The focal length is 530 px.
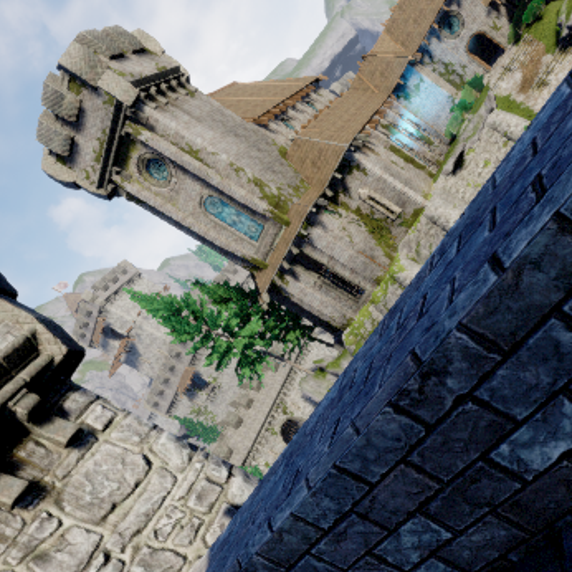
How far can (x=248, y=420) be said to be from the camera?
55698mm

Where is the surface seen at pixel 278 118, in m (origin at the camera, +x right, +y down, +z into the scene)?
(-0.11, -11.31, 39.01)

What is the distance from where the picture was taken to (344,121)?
1440 inches

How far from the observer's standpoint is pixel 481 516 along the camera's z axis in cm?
214

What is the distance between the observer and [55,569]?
6311 mm

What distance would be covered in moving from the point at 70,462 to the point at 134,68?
97.8 ft

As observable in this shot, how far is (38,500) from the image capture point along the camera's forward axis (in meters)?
6.86

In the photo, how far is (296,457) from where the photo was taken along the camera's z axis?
3037 mm

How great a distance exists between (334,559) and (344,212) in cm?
3127

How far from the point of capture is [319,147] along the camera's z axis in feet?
108

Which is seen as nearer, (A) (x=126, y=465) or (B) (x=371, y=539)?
(B) (x=371, y=539)

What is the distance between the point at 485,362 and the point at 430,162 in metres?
38.3

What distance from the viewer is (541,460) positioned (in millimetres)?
1889

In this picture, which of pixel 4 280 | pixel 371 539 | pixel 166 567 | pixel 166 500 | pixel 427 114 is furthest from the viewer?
pixel 427 114

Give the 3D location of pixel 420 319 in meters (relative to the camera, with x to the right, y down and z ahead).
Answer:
(0.55, 0.14, 2.08)

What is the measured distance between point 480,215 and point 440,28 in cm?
4705

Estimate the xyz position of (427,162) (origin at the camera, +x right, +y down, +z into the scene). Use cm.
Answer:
(1017, -856, 3759)

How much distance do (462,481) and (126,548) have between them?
5.96m

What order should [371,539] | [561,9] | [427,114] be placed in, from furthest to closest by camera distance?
1. [427,114]
2. [561,9]
3. [371,539]

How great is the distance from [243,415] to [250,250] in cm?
2736

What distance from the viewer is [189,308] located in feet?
119

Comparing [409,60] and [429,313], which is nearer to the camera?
[429,313]

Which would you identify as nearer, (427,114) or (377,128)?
(377,128)
